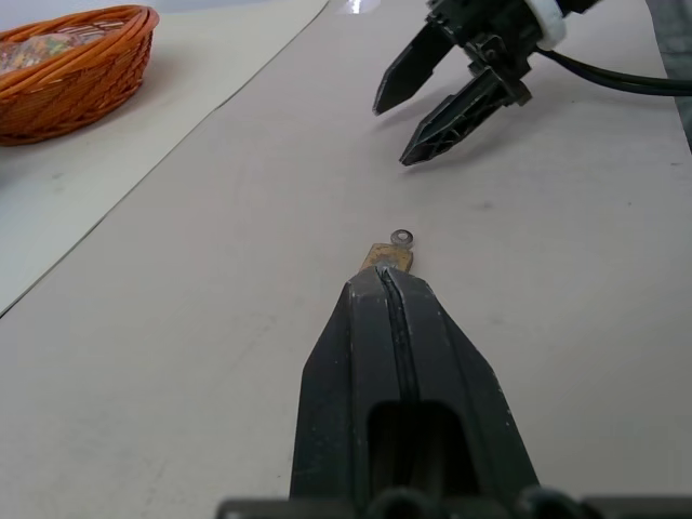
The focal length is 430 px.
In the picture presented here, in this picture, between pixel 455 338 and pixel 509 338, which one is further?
pixel 509 338

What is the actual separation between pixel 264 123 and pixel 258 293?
19.7cm

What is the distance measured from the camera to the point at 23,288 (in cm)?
27.4

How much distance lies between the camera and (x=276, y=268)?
0.24 m

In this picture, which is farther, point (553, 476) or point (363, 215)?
point (363, 215)

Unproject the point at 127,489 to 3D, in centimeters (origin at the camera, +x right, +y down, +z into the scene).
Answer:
(-8.7, 9.0, 16.8)

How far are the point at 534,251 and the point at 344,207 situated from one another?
4.44 inches

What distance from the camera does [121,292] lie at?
0.25m

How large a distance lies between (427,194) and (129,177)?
9.70 inches

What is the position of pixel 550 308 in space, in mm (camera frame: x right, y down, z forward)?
(91, 20, 188)

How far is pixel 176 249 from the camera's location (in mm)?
268

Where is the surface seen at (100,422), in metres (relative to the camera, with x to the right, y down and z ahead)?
(-0.112, 0.072, 0.192)

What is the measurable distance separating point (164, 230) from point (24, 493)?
0.16 m

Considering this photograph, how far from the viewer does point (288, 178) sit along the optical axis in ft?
0.98

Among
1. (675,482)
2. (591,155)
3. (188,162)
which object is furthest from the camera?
(188,162)

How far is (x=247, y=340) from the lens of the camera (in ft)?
0.69

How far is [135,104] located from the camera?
0.46 m

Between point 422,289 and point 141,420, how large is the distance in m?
0.17

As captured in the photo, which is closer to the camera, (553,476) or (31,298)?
(553,476)

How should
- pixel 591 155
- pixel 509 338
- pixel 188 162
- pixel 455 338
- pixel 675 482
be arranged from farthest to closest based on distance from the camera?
pixel 188 162
pixel 591 155
pixel 509 338
pixel 675 482
pixel 455 338

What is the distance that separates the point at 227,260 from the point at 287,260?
0.04 meters

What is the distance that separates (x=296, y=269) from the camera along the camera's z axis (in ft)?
0.78

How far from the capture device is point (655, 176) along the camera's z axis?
0.757 feet
